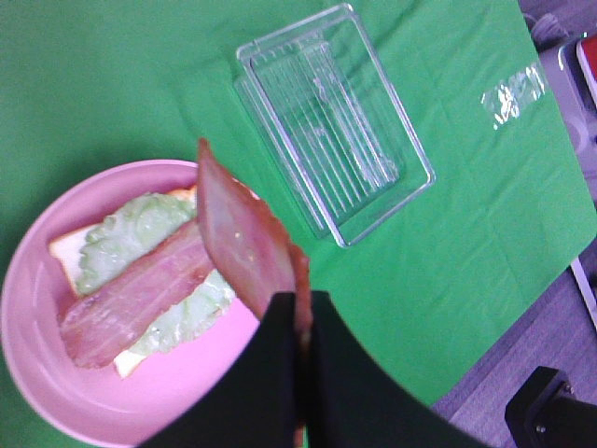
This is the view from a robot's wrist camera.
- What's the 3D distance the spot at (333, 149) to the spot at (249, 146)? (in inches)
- 3.6 inches
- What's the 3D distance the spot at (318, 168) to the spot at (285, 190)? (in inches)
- 1.7 inches
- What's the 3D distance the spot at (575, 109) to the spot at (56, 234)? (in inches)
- 60.8 inches
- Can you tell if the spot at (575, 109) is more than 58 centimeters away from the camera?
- Yes
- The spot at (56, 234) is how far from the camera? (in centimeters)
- 32.1 centimeters
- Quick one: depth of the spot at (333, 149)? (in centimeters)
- 46.1 centimeters
